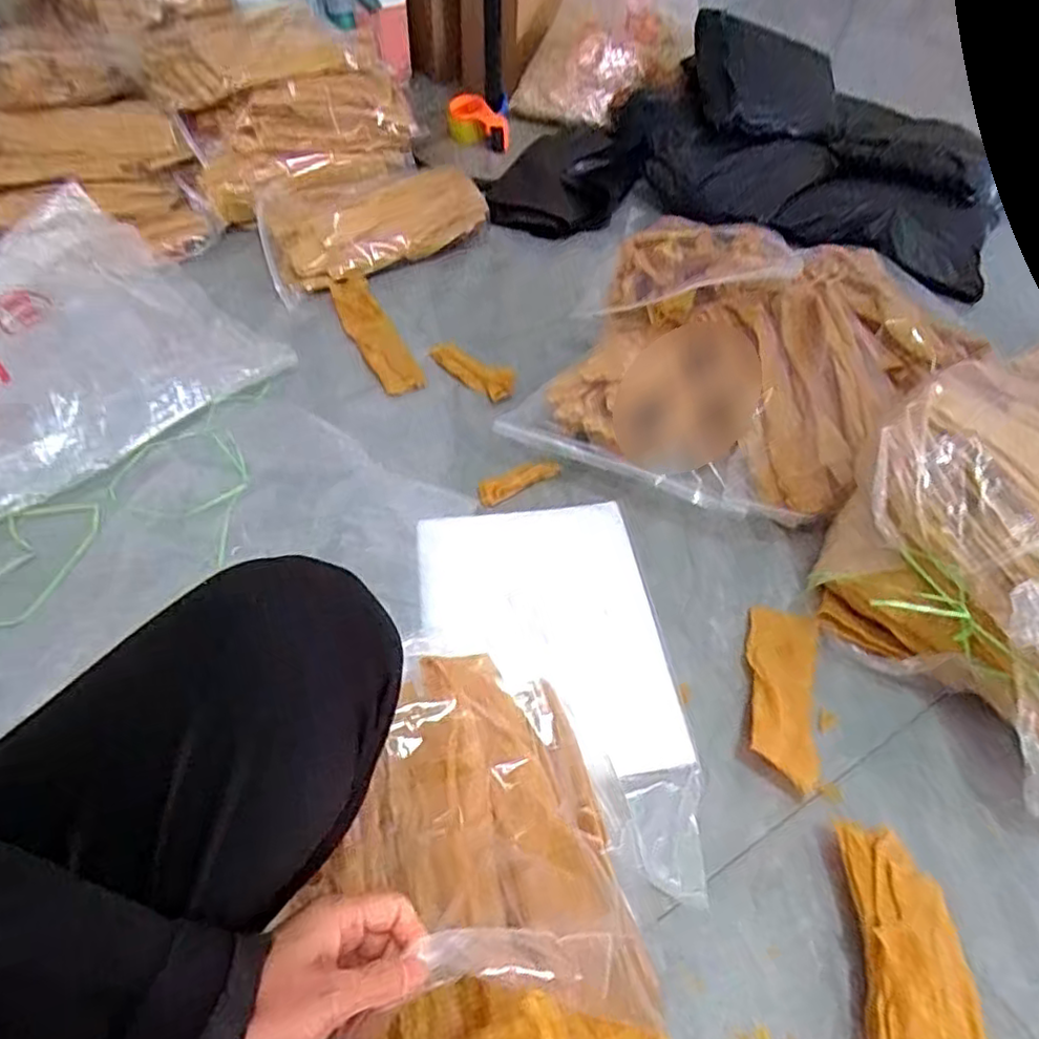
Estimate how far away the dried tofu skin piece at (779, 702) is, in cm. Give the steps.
Edge pixels: (796, 614), (800, 794)
True span: about 19.6 cm
Span in the image = sqrt((800 - 796)^2 + (794 - 614)^2) = 180 px
Focal length: about 680 px
Depth = focal length * true span / span in the image = 680 * 19.6 / 180 = 74.0 cm
